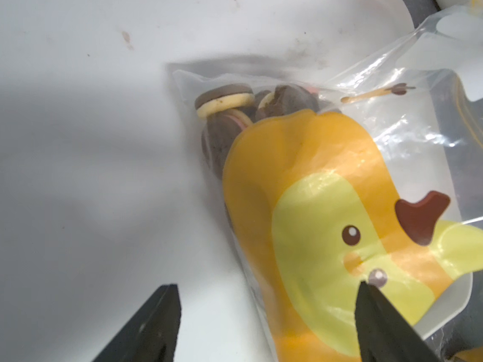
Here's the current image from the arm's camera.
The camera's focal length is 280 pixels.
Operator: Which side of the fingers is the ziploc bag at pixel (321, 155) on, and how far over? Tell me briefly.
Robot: Should be 2.4 cm right.
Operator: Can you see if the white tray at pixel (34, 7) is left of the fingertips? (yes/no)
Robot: yes
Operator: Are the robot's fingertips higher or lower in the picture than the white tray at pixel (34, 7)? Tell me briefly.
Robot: In the picture, the robot's fingertips appear lower than the white tray at pixel (34, 7).
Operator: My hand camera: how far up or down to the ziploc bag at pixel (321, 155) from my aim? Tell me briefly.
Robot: 3.0 cm up.
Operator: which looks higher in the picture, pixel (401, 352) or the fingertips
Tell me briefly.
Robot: The fingertips are higher in the picture.
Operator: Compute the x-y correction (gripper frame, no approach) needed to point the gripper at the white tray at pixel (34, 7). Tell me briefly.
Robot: Move the gripper 10.2 cm left and 8.1 cm up.
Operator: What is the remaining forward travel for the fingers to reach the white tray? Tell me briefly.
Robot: About 7.5 cm.
